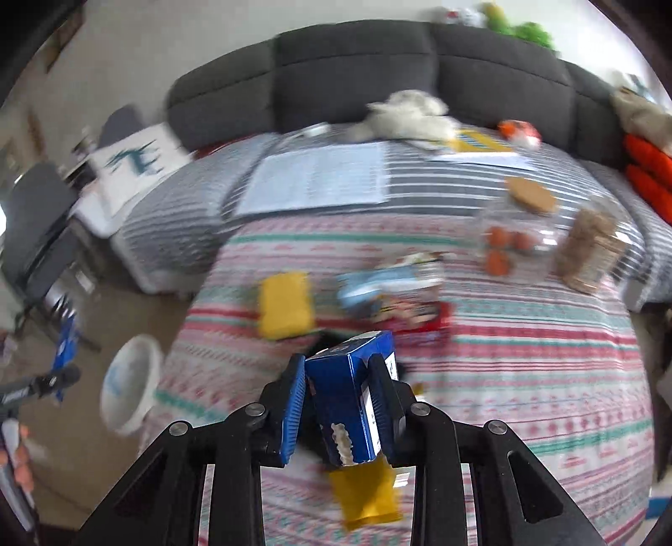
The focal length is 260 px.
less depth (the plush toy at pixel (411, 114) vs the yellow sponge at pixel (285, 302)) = yellow sponge
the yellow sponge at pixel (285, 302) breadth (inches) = 2.6
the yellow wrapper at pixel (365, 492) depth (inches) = 6.6
